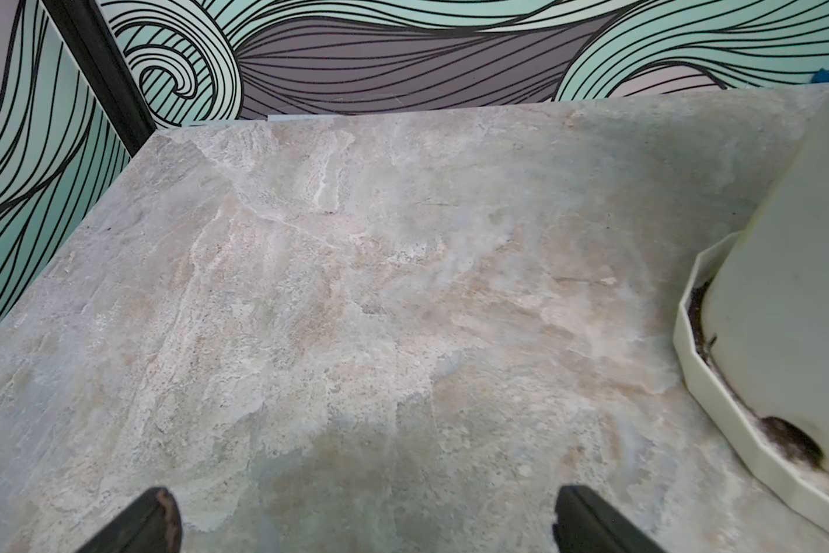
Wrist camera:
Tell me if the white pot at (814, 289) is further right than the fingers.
yes

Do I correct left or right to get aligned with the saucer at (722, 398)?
right

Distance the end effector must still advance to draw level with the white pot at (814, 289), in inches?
2.1

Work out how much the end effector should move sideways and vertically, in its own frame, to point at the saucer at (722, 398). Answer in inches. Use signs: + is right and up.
(5.9, -1.1)

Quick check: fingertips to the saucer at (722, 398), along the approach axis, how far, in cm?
6.3

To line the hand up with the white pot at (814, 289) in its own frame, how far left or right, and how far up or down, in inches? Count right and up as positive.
(6.0, 1.0)

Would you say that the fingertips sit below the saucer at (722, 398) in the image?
yes

